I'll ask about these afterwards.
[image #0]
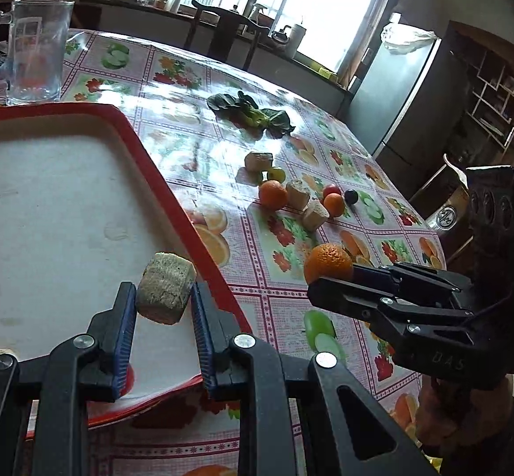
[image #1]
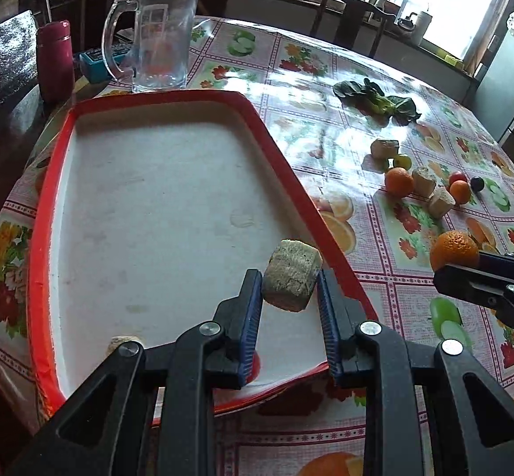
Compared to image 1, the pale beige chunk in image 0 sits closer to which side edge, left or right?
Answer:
left
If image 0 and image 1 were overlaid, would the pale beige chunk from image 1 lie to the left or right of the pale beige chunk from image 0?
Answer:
right
